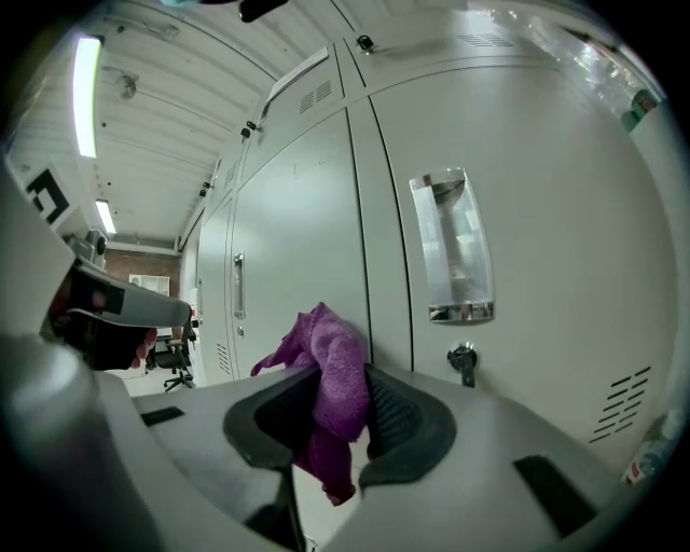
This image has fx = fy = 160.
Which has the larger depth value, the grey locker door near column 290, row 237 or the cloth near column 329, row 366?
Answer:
grey locker door
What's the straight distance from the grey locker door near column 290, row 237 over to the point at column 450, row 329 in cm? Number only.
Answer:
17
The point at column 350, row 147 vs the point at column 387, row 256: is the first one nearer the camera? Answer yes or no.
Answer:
no
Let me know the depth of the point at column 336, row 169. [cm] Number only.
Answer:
14
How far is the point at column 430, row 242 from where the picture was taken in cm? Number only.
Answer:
10
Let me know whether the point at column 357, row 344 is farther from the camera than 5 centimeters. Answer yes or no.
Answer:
yes
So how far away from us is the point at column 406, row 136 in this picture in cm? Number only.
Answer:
11
